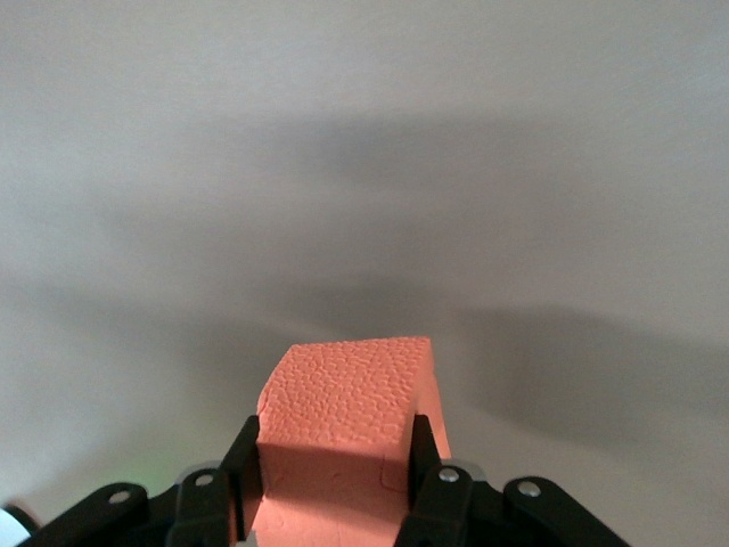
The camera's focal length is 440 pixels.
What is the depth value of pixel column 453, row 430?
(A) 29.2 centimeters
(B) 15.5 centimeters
(A)

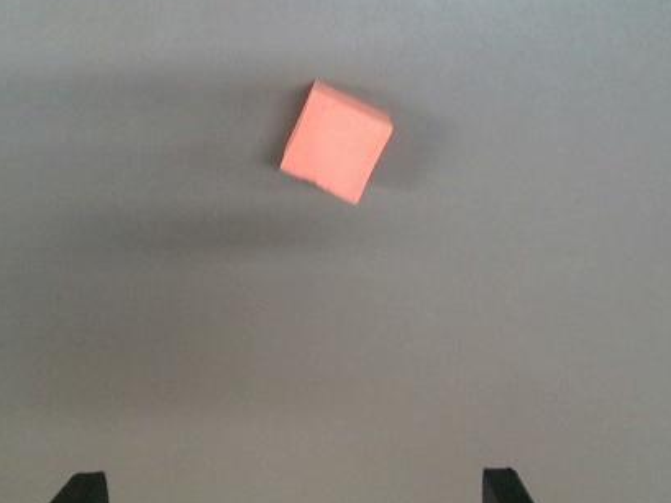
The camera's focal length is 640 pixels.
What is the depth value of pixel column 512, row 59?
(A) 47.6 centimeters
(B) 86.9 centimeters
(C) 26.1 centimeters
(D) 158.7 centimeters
(A)

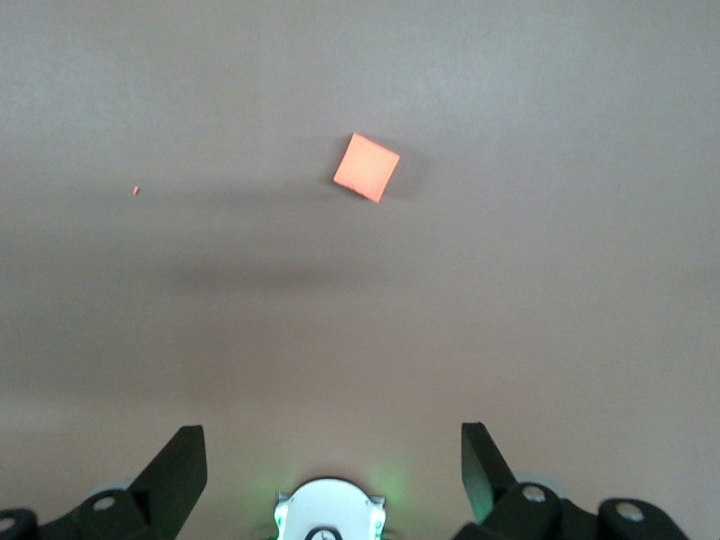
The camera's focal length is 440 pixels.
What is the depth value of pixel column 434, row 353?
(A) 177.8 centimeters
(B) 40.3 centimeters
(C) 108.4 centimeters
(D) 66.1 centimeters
(D)

